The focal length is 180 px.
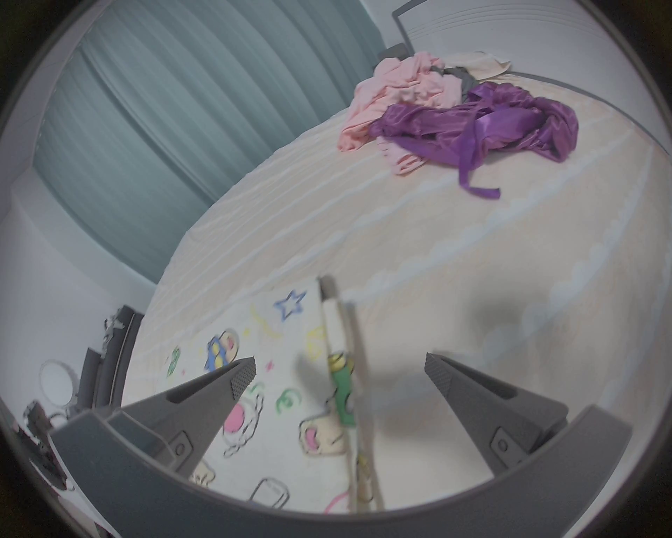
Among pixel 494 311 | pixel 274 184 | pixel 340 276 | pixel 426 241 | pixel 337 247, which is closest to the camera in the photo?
pixel 494 311

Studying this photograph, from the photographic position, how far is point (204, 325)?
0.789 feet

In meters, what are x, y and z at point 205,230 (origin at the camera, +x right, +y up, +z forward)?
(-0.540, 0.161, 0.646)

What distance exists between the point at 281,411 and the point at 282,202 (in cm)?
33.5

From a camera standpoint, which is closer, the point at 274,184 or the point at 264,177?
the point at 274,184

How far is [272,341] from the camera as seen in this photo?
0.412 ft

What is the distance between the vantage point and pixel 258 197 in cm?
45.8

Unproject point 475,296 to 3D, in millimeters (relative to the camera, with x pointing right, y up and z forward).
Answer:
(90, -17, 99)

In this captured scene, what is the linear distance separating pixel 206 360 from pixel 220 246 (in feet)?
1.114

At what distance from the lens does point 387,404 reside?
3.60 inches

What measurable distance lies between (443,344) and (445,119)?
10.55 inches

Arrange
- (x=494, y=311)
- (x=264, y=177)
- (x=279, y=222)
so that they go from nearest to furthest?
(x=494, y=311) → (x=279, y=222) → (x=264, y=177)

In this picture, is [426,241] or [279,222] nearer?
[426,241]

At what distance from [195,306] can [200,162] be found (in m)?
1.350

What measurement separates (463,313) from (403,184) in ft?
0.520

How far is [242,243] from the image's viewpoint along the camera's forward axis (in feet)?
1.072

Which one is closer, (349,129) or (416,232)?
(416,232)

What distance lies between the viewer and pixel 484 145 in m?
0.127

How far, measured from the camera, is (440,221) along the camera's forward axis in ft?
0.465

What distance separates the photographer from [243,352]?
4.95 inches

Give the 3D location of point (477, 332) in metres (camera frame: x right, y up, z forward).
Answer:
(0.085, -0.037, 0.088)

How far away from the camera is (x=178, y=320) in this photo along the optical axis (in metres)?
0.318

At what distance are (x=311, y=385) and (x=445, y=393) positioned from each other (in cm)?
7.4
